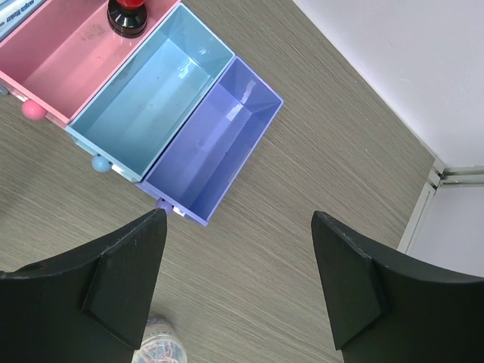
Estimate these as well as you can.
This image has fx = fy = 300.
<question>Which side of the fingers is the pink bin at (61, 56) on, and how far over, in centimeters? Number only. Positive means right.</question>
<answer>-18.7</answer>
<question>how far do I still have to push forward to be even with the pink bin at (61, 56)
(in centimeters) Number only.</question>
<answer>21.3</answer>
